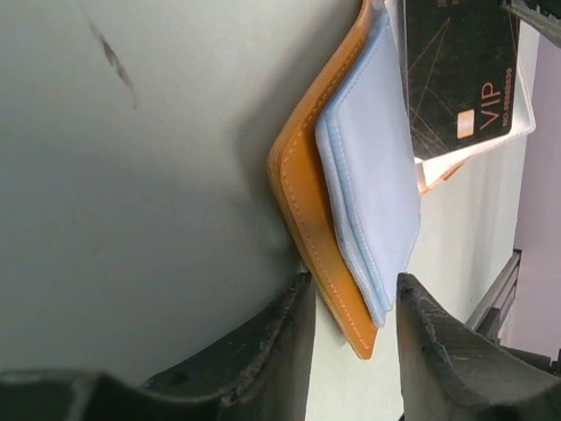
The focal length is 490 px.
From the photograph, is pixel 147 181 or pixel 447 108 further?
pixel 447 108

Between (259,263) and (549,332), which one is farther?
(549,332)

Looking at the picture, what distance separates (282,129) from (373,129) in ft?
0.119

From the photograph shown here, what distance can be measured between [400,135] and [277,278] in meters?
0.073

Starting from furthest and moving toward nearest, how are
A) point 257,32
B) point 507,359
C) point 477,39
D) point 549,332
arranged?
point 549,332 → point 477,39 → point 257,32 → point 507,359

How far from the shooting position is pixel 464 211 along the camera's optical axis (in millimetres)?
327

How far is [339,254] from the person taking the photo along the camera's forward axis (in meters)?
0.153

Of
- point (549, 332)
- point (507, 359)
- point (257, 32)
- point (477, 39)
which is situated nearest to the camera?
point (507, 359)

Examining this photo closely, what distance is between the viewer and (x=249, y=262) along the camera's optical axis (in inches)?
5.08

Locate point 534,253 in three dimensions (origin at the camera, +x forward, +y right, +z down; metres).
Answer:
(0.669, 0.370, 0.062)

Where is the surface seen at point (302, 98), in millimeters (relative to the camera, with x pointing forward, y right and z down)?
(136, 6, -30)

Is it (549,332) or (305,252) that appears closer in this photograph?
(305,252)

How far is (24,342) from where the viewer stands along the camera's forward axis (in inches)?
3.24

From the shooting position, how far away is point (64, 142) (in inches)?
3.31

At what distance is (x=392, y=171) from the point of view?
17.0cm

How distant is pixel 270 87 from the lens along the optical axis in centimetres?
12.7

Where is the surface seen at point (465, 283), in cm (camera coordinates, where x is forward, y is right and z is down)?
(37.0, 14.6, 5.7)

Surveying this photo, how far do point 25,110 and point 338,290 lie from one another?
0.102 meters

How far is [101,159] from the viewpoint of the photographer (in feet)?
0.294

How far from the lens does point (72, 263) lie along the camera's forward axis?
87 mm

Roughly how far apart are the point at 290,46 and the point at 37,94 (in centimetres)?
7.0

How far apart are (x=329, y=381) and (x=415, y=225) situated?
0.234ft

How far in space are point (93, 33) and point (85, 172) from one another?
22 mm
